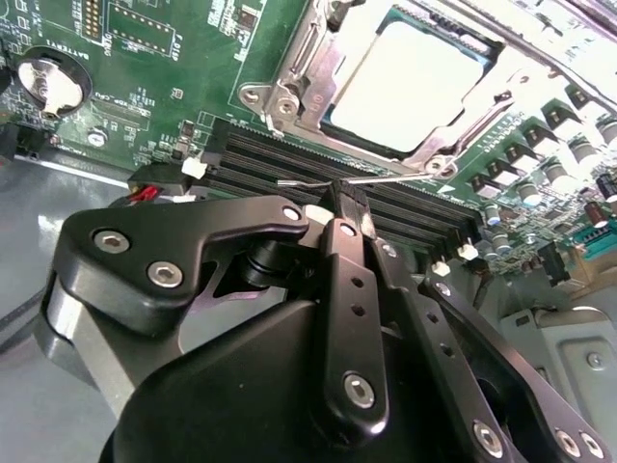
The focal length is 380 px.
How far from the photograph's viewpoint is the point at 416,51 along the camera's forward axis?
117 mm

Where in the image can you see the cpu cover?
(310, 60)

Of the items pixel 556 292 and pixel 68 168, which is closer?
pixel 68 168

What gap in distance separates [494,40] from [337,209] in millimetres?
74

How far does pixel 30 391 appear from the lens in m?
0.117

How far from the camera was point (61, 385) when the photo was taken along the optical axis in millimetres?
121

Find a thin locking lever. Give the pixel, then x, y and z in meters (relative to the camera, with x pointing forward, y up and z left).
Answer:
[289, 182], at (0.172, 0.021, 0.008)

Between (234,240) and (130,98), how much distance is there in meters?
0.084

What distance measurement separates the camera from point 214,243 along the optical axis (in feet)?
0.291

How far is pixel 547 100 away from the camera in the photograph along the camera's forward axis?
14.1 centimetres

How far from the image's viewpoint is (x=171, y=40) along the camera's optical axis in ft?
0.404

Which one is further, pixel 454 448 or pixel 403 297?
pixel 403 297

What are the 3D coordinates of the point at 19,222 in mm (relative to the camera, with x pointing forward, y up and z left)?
(144, 3, 110)

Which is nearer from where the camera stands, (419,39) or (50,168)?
(419,39)

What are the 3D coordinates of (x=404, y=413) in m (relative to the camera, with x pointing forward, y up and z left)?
(0.072, -0.035, -0.018)

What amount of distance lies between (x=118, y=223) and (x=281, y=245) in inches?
1.75

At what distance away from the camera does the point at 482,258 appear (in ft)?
0.729

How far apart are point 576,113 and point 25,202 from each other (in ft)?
0.710

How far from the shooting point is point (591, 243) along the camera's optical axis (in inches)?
8.08
